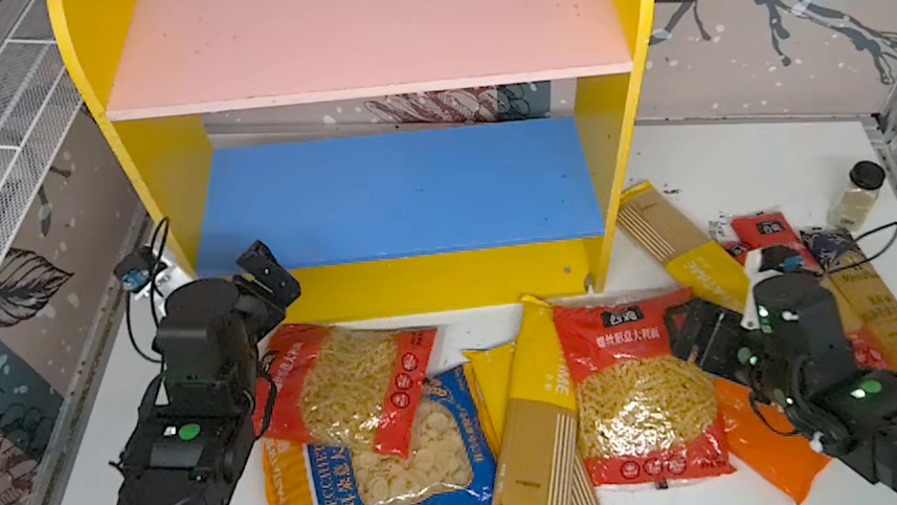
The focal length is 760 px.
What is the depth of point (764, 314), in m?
0.667
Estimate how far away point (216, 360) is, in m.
0.606
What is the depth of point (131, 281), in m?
0.682
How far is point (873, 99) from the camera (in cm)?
124.4
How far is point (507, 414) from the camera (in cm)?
88.8
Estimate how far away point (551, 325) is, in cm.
95.4
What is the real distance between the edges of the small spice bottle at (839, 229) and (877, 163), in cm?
10.5
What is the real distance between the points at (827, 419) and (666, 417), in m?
0.267
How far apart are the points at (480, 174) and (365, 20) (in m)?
0.280
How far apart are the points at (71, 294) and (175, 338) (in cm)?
52.5
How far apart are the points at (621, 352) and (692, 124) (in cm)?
52.0
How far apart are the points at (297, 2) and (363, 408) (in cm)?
45.1
